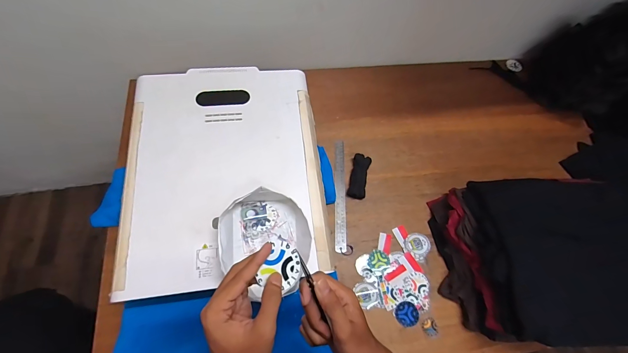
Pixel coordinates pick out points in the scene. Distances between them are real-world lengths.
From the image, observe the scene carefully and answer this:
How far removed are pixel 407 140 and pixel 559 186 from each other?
0.40m

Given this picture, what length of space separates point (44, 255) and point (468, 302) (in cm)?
182.3

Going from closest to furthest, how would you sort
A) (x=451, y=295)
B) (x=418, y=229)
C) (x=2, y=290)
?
1. (x=451, y=295)
2. (x=418, y=229)
3. (x=2, y=290)

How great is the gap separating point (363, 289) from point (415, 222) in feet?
0.76

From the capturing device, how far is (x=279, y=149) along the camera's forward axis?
66.0cm

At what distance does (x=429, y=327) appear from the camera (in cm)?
68.8

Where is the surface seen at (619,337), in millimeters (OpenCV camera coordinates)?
(553, 290, 532)

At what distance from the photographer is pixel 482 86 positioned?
3.242 ft

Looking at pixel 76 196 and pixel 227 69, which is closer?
pixel 227 69

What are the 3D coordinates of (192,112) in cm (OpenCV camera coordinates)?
(-27.5, -14.5, 66.9)

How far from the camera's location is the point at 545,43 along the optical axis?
3.410 ft

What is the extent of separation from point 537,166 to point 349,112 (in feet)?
1.93

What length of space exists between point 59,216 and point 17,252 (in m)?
0.22

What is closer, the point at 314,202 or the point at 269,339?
the point at 269,339

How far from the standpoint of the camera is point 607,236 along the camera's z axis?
73.8 centimetres

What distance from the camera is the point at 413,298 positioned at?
70.8 centimetres

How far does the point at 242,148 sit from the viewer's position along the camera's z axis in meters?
0.66

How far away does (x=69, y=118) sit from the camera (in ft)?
5.16

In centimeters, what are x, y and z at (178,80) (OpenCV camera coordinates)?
(-32.2, -22.9, 69.9)

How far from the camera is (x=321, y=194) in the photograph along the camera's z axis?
2.079ft

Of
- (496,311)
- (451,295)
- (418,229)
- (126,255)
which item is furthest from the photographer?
(418,229)

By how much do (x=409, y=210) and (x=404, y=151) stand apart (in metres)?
0.18

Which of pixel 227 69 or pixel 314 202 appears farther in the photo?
pixel 227 69
